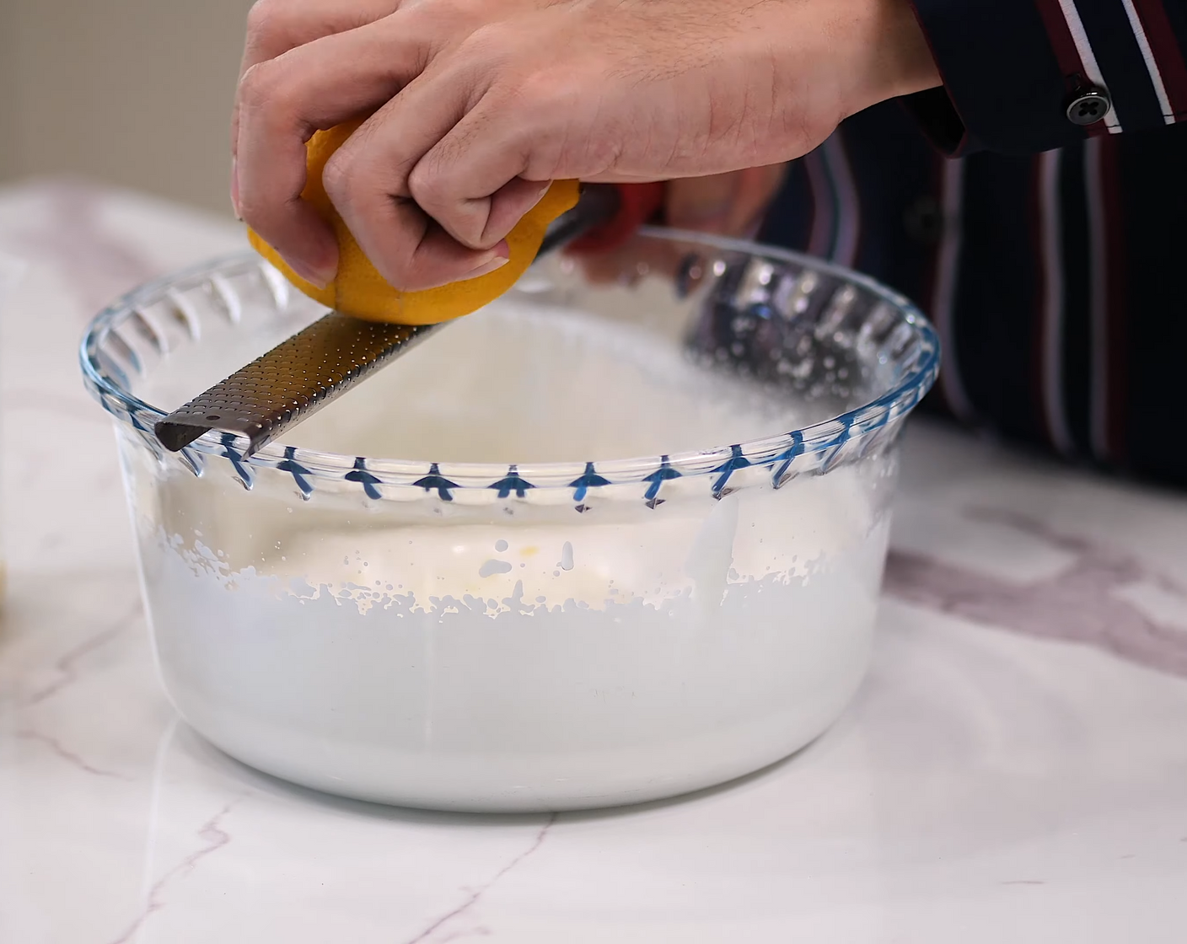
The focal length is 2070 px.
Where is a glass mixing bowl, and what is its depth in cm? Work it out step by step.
Pixel: (526, 545)
Edges: (146, 575), (894, 485)
Apparent size = √((894 - 146)² + (575 - 485)²) = 753 px
True size ≈ 18.8 cm
Distance from the camera = focal length · true size / apparent size = 2070 · 18.8 / 753 = 51.7 cm
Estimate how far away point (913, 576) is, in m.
0.673
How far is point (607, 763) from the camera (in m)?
0.514
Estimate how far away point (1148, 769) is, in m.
0.561
